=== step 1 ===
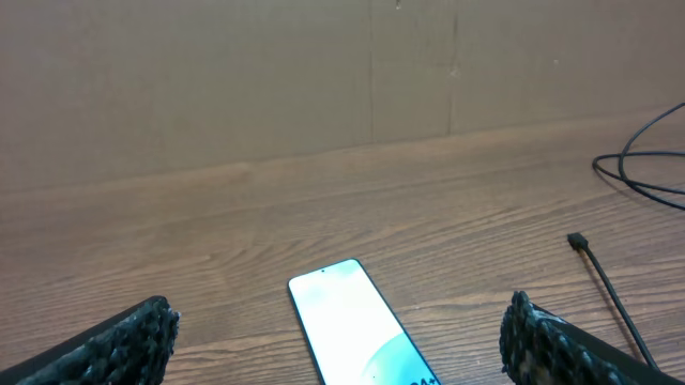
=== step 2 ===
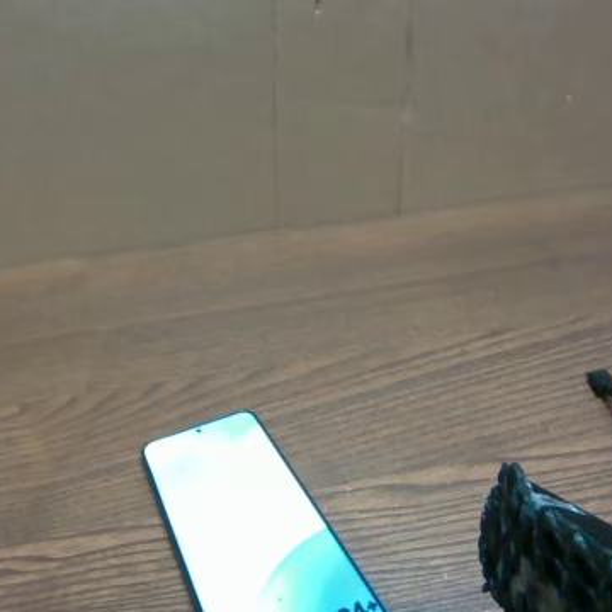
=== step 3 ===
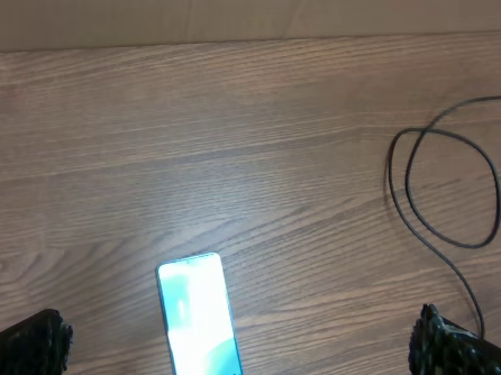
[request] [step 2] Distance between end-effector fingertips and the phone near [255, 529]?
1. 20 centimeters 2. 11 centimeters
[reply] 1
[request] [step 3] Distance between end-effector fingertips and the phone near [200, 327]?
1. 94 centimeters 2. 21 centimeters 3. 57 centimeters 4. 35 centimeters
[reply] 4
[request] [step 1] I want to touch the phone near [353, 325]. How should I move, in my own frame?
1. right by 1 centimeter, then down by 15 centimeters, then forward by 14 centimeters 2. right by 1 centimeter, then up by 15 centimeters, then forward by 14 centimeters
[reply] 1
